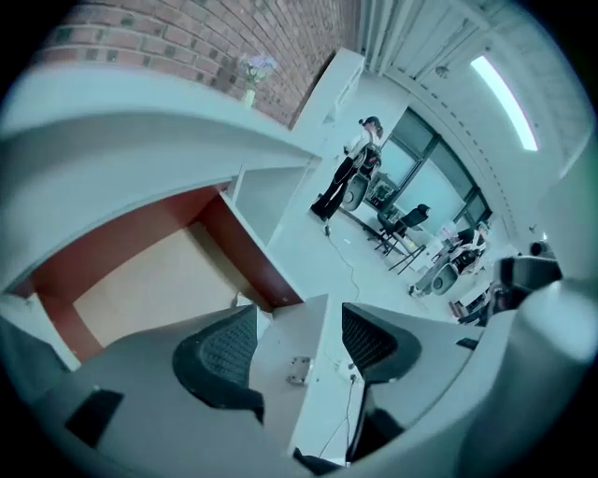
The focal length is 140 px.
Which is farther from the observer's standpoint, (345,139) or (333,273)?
(345,139)

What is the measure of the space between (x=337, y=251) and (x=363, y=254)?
586 mm

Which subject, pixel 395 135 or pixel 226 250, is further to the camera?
pixel 395 135

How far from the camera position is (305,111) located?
126.1 centimetres

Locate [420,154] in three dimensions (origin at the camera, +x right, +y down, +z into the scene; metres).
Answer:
(2.714, -1.863, 2.331)

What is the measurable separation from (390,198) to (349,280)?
263.3 centimetres

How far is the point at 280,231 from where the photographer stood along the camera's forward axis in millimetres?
1368

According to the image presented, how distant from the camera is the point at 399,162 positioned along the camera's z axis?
2.58m

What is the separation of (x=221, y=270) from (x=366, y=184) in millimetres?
1659

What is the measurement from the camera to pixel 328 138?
7.284ft

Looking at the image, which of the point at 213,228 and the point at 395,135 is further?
the point at 395,135

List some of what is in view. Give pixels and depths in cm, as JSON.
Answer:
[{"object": "person", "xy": [351, 173], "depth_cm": 151.5}]

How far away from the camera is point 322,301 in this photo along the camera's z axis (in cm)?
28.6

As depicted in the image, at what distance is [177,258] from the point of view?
0.781 ft

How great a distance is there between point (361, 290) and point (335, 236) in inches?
33.91

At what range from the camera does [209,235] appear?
0.987 feet

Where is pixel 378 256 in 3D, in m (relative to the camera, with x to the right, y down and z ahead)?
(1.368, 0.336, 2.265)

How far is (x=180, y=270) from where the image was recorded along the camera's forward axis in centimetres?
23.6
